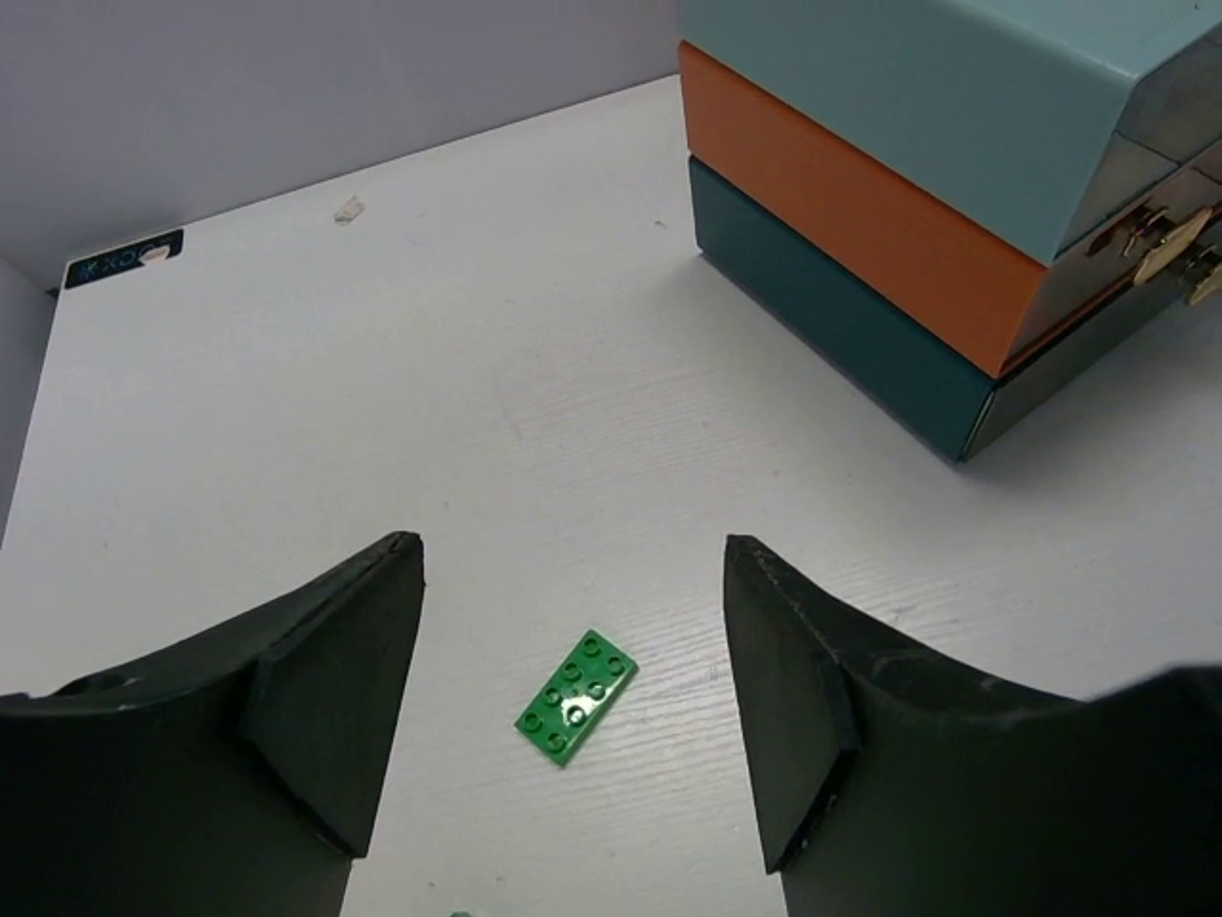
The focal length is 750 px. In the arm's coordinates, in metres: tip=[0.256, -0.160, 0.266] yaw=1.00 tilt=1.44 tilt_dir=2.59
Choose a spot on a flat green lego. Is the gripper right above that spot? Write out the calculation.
Flat green lego: pixel (575, 698)
Going straight down, the gripper lands at: (664, 776)
Error right in the picture ≈ -0.045 m
Error up in the picture ≈ 0.038 m
Picture right, in the arm's axes = (cos(yaw), sin(yaw)) = (cos(1.00), sin(1.00)) = (0.540, 0.841)
Picture up, in the arm's axes = (-sin(yaw), cos(yaw)) = (-0.841, 0.540)
Move = error right × picture right + error up × picture up = -0.045 × (0.540, 0.841) + 0.038 × (-0.841, 0.540) = (-0.056, -0.017) m
Goal = tip + move = (0.256, -0.160) + (-0.056, -0.017) = (0.200, -0.177) m
Length of the move = √((-0.056)² + (-0.017)²) = 0.059 m
Lined up (within 0.02 m)? 0.059 ≥ 0.02, so no
